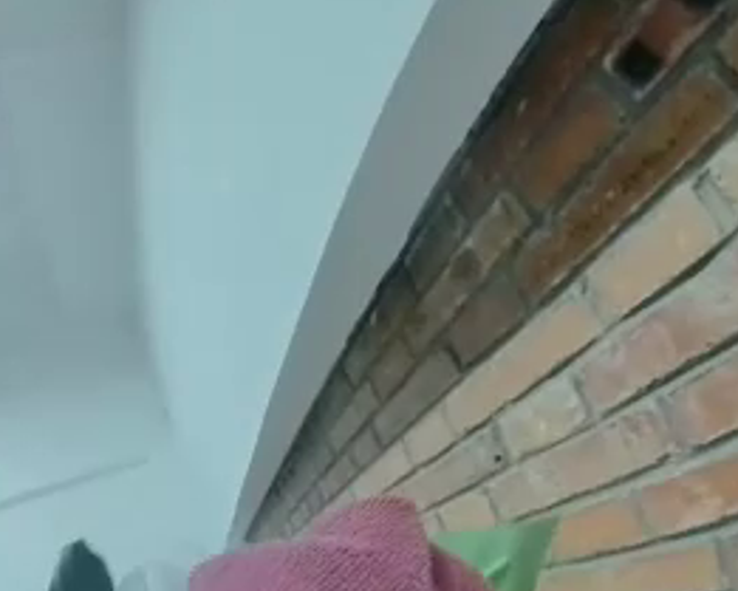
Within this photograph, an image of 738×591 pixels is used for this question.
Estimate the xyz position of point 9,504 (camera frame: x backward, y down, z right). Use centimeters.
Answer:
(-180.4, 100.4, -209.2)

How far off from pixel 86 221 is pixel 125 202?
0.25 meters

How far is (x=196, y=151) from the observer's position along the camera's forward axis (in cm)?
84.9

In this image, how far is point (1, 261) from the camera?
2.07 m

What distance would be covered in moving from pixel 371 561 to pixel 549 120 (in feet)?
1.35

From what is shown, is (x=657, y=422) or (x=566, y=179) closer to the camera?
(x=657, y=422)

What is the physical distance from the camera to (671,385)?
0.978 ft

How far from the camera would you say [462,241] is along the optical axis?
49.1 centimetres

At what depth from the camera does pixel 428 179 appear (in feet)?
1.44

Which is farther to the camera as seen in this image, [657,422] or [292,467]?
[292,467]

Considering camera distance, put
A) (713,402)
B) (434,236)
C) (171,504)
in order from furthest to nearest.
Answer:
(171,504)
(434,236)
(713,402)

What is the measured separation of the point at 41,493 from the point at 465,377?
103.28 inches

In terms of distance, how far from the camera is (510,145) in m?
0.42

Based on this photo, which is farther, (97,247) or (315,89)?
(97,247)

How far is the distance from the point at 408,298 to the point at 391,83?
0.30m

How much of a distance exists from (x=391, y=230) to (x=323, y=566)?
42.9 cm

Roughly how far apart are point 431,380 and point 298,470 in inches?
26.13

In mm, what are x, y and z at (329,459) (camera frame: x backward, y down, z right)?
(-875, 349, -88)

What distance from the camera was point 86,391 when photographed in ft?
7.84

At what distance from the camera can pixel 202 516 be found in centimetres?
210.9

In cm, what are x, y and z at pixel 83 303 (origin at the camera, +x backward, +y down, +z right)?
(-258.6, -5.8, -185.5)

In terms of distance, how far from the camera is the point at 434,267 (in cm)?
53.6

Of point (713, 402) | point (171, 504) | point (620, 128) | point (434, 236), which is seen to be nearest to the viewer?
point (713, 402)
